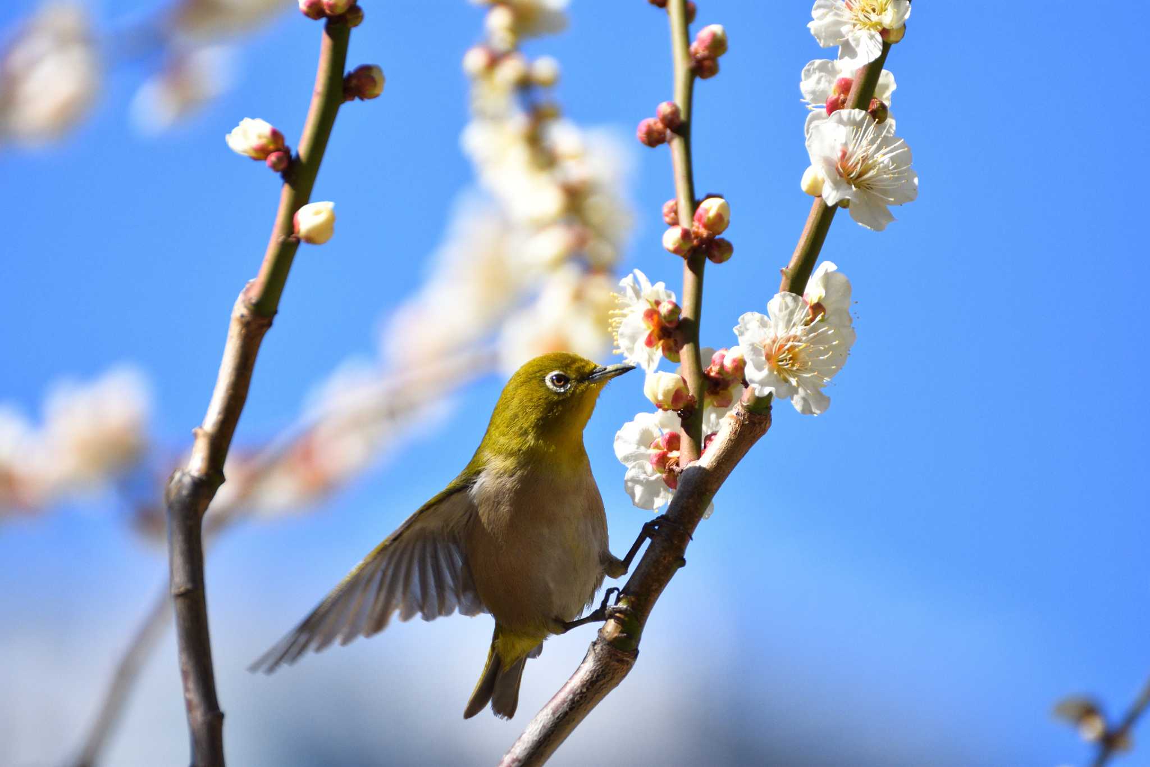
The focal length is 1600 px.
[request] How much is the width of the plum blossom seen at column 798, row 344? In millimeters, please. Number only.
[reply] 29
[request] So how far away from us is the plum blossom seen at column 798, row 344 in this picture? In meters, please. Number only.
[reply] 0.327
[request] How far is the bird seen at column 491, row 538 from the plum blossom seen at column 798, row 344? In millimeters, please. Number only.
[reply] 149
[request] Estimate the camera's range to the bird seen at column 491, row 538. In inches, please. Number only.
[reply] 17.7
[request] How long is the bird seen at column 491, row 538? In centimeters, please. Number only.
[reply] 13.2
